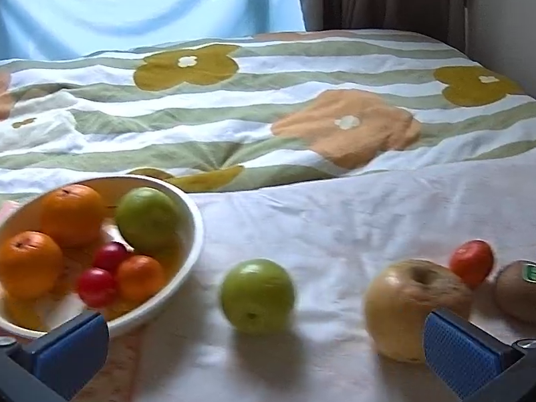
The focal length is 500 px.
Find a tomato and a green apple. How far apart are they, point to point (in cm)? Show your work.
Tomato: at (99, 287), depth ≈ 35.7 cm
Green apple: at (258, 287), depth ≈ 33.0 cm
Gap in the image plane ≈ 12.1 cm
Depth gap = 35.7 − 33.0 = 2.7 cm
Distance = √(gap in the image plane² + depth gap²) = √(12.1² + 2.7²) = 12.4 cm
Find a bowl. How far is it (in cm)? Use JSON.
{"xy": [192, 227], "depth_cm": 40.8}
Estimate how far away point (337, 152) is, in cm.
88.3
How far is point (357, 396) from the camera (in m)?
0.305
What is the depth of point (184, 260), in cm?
39.8
